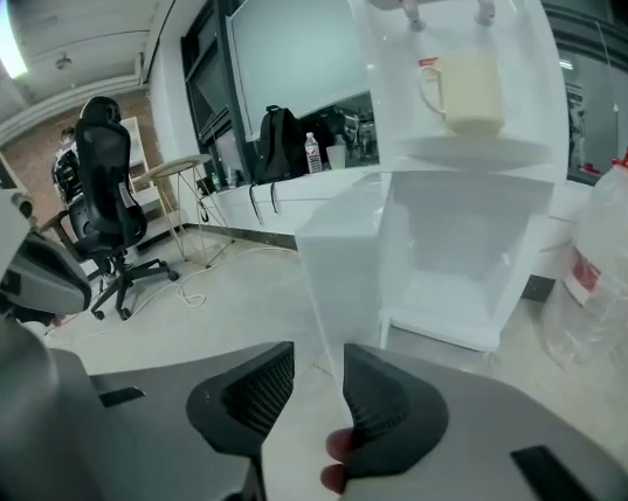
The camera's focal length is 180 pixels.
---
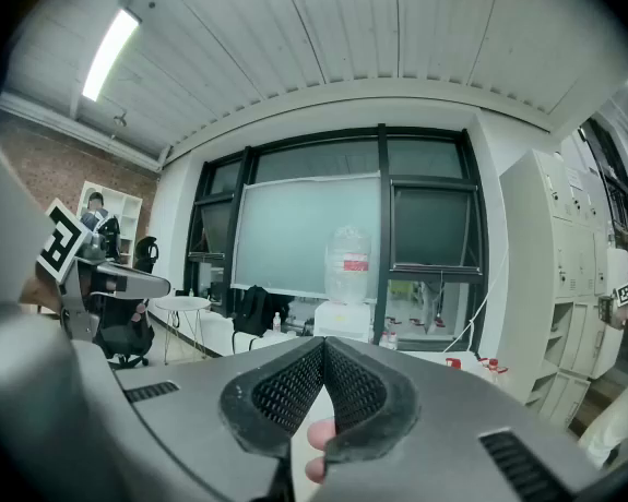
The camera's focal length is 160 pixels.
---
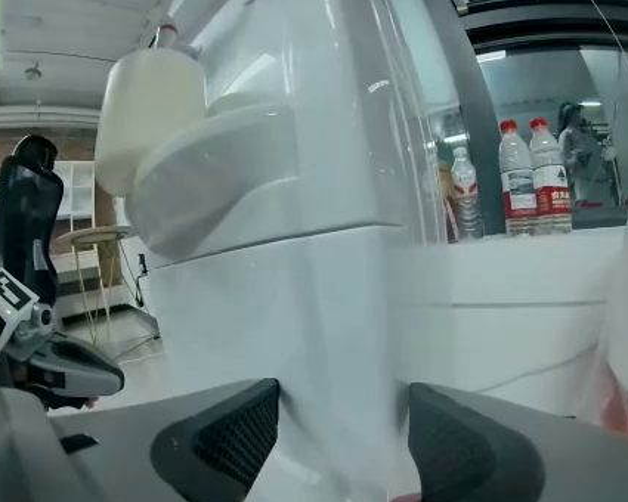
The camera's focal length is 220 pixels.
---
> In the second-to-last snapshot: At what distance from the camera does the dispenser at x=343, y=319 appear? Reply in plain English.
The camera is 819 millimetres from the dispenser at x=343, y=319.
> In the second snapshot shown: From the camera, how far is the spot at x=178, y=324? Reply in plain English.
It's about 1689 millimetres away.
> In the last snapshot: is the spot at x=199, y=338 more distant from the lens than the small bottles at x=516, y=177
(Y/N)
N
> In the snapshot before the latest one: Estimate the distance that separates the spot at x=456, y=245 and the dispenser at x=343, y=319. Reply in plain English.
approx 1287 millimetres
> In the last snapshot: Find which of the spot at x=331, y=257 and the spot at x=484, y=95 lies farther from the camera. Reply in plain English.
The spot at x=484, y=95, it's more distant.
